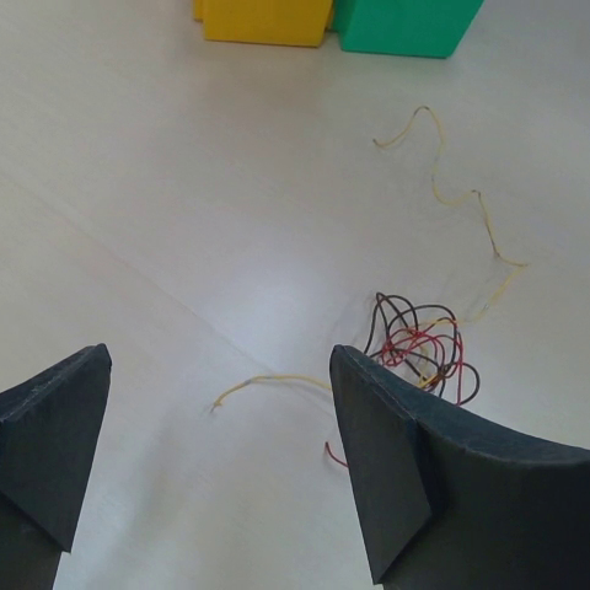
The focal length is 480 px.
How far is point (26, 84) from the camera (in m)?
0.378
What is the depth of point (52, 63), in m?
0.388
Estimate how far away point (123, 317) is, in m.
0.315
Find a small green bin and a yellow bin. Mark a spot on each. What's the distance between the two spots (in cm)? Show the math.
Small green bin: at (397, 27), depth ≈ 40.2 cm
Yellow bin: at (247, 21), depth ≈ 39.3 cm
Difference across the image ≈ 12.7 cm
Depth difference = 40.2 - 39.3 = 0.9 cm
Distance = √(difference across the image² + depth difference²) = √(12.7² + 0.9²) = 12.7 cm
